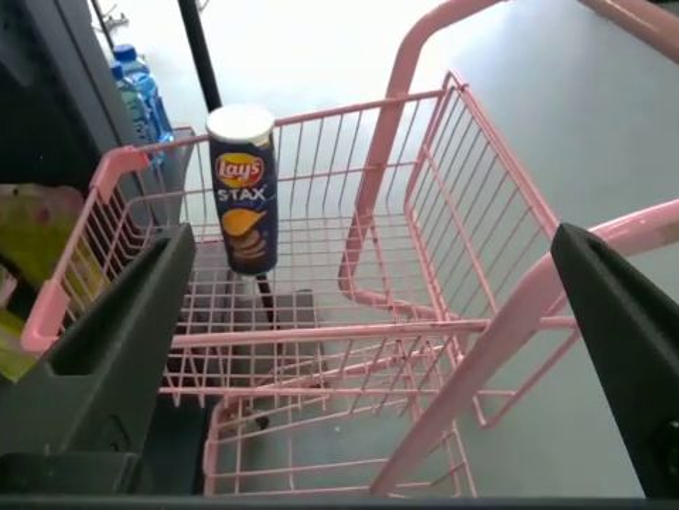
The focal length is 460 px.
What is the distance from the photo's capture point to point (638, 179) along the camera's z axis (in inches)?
65.08

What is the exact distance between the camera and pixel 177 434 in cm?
89.8

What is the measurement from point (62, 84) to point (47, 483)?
56.8 centimetres

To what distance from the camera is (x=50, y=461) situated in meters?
0.06

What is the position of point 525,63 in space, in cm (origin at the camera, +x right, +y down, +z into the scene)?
(89.7, -92.7, 223.0)

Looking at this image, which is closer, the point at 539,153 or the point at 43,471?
the point at 43,471

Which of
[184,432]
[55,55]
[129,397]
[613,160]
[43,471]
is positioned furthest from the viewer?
[613,160]

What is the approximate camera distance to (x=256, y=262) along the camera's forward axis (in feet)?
1.86

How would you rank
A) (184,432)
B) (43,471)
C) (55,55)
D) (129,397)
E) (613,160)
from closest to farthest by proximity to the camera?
(43,471) < (129,397) < (55,55) < (184,432) < (613,160)

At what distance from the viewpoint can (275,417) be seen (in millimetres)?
1018

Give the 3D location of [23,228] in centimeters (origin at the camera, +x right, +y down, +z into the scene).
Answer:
(-39.3, -3.2, 56.4)

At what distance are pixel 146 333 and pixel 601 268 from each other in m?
0.10

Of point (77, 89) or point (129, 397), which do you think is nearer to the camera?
point (129, 397)

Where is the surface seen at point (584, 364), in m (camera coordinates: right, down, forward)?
(0.593, 0.266, 1.119)

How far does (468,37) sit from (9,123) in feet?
7.92

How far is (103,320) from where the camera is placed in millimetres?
90

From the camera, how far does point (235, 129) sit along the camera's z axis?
17.94 inches

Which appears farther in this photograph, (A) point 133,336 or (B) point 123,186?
(B) point 123,186

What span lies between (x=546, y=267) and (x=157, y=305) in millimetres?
243

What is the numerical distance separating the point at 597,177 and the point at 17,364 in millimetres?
1783

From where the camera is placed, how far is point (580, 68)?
216.8 cm

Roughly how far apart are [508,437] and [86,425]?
1106 millimetres

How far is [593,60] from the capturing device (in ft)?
7.25
